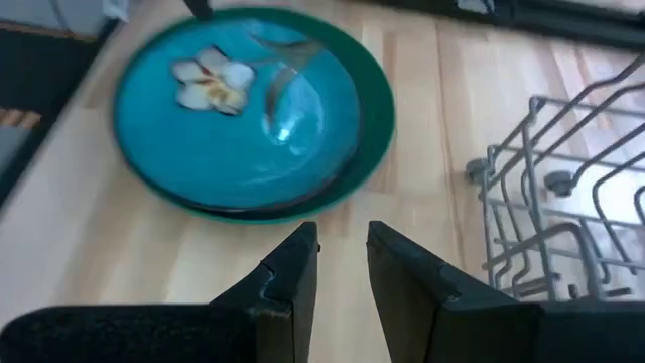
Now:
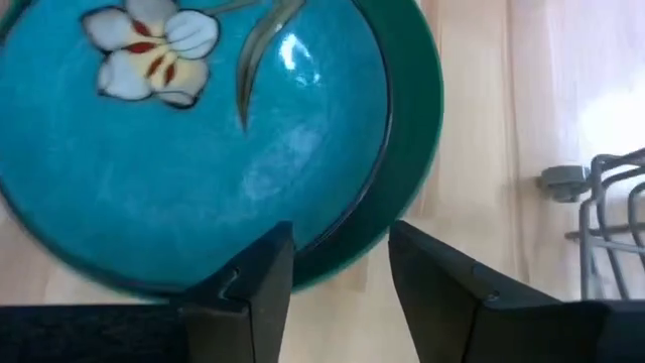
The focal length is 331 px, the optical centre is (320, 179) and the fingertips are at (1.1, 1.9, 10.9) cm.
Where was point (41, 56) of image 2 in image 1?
[145, 83]
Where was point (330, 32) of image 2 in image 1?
[326, 78]
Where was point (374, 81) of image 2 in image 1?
[353, 105]
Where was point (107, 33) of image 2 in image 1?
[184, 73]
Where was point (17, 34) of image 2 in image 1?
[133, 73]
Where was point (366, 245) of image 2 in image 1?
[346, 193]
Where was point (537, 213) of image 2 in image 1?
[465, 192]
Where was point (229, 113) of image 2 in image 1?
[260, 121]
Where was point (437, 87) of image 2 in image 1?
[392, 110]
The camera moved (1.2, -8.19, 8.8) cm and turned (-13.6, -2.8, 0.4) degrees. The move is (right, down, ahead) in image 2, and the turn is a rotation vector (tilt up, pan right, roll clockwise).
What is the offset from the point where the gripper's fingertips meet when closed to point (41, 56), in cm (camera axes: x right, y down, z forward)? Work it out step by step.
Match in image 1: (145, 83)
Lens distortion: small
Corrected for the turn = (145, 83) rotated by (13.6, 2.8, -0.4) degrees = (147, -5)
Shift in x = 147 − 41 = 106 px
Pixels from centre = 147 − 320 = -173 px
Depth = (focal length × move right − pixels from centre × move ahead) ÷ shift = (331 × 1.2 − (-173) × 8.8) ÷ 106 = (397.2 − (-1522.4)) ÷ 106 = 1919.6 ÷ 106 = 18.1 cm
Right of the camera ≈ -15.5 cm
Down from the camera ≈ -6.8 cm
Offset = (right, down, depth) − fingertips = (-15.5, -6.8, 18.1) − (1.1, 1.9, 10.9) = (-16.6, -8.7, 7.2) cm
Between the fingers? no
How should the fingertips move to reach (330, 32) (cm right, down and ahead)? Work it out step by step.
Match in image 1: (326, 78)
Lens distortion: small
Corrected for the turn = (326, 78) rotated by (13.6, 2.8, -0.4) degrees = (343, -17)
Shift in y = -17 − 32 = -49 px
Pixels from centre = -17 − 179 = -196 px
Depth = (focal length × move down − pixels from centre × move ahead) ÷ shift = (331 × (-8.19) − (-196) × 8.8) ÷ (-49) = (-2710.89 − (-1724.8)) ÷ (-49) = -986.09 ÷ (-49) = 20.1 cm
Right of the camera = (x − centre x) × depth ÷ focal length = (330 − 320) × 20.1 ÷ 331 = 0.6 cm
Down from the camera = (y − centre y) × depth ÷ focal length = (32 − 179) × 20.1 ÷ 331 = -8.9 cm
Offset = (right, down, depth) − fingertips = (0.6, -8.9, 20.1) − (1.1, 1.9, 10.9) = (-0.5, -10.8, 9.2) cm
Between the fingers? no
